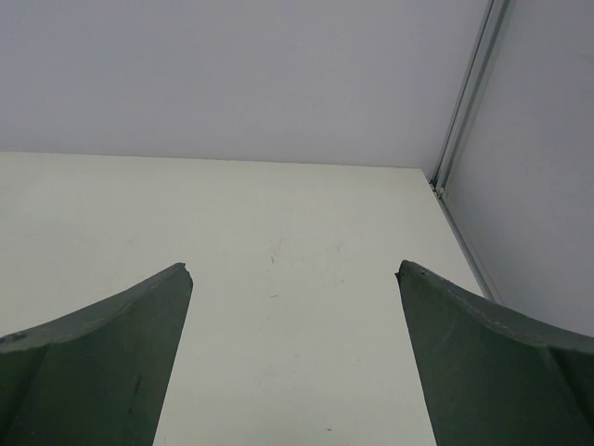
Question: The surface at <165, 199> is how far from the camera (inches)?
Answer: Roughly 24.7 in from the viewpoint.

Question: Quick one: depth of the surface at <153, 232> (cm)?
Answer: Roughly 55.7 cm.

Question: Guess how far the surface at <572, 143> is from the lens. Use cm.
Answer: That's 42.5 cm.

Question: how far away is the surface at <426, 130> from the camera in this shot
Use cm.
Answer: Depth: 70.1 cm.

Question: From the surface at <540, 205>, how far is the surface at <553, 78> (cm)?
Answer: The distance is about 16.4 cm.

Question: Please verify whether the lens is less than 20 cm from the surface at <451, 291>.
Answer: yep

